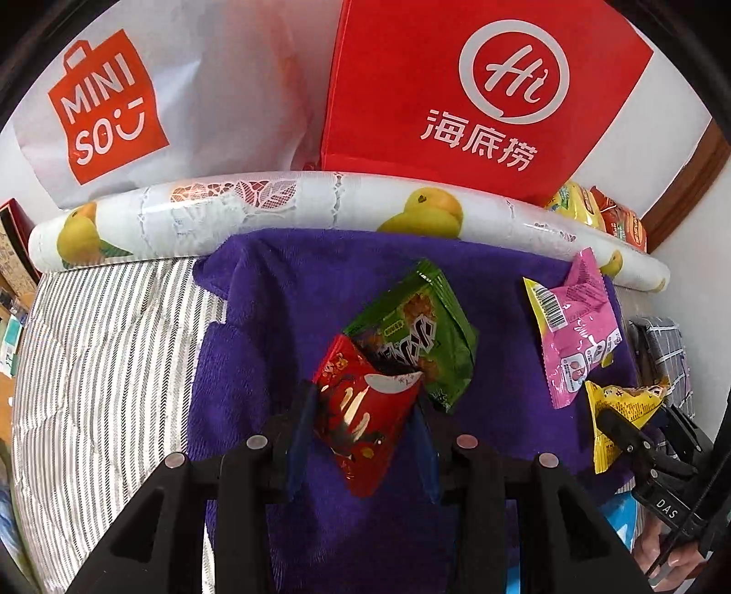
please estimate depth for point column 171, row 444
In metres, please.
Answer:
Point column 171, row 444 sits about 0.122 m away.
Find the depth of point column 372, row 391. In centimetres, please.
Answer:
9.9 cm.
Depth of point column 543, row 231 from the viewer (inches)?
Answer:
That's 7.1 in.
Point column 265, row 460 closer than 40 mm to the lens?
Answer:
nope
